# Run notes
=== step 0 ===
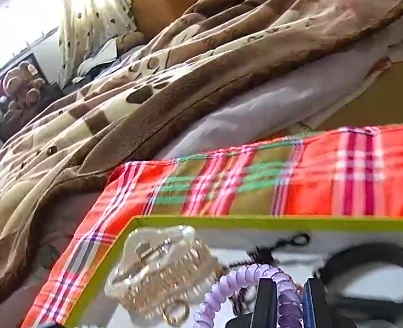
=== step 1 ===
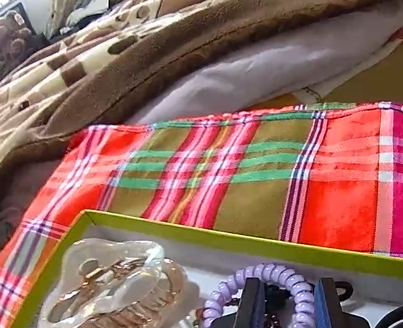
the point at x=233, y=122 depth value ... 282 millimetres
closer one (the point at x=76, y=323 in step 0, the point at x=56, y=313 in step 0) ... The point at x=76, y=323 in step 0
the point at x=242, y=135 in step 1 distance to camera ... 261 millimetres
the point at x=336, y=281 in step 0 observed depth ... 200 millimetres
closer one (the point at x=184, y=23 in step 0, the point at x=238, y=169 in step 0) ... The point at x=238, y=169 in step 0
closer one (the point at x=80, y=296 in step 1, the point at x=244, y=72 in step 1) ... The point at x=80, y=296 in step 1
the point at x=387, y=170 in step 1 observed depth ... 173 millimetres
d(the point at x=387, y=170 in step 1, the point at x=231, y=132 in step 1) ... 134 millimetres
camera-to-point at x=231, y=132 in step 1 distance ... 275 millimetres
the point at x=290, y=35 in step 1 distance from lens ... 465 millimetres
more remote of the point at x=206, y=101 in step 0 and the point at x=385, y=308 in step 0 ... The point at x=206, y=101 in step 0
